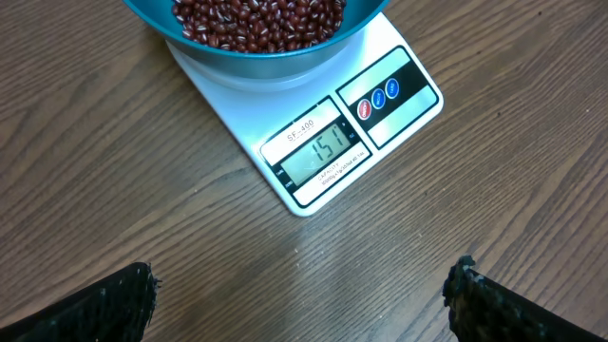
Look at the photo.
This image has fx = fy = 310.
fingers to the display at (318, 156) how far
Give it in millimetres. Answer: 139 mm
